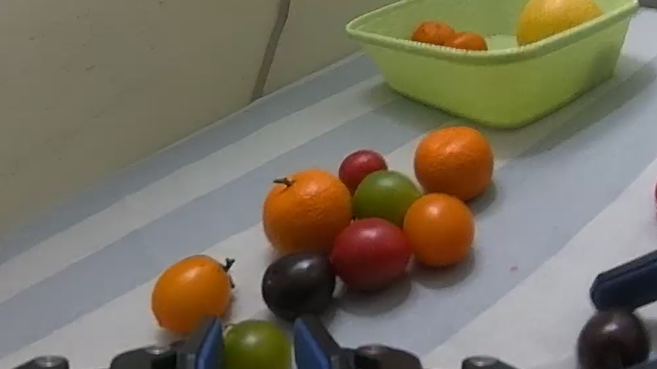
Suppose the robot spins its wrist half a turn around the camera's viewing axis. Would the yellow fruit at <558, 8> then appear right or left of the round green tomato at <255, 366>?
Left
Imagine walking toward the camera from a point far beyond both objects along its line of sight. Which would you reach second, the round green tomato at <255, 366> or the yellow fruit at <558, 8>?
The round green tomato
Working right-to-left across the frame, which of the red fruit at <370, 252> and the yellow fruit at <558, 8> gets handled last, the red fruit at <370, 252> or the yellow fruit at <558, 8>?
The red fruit
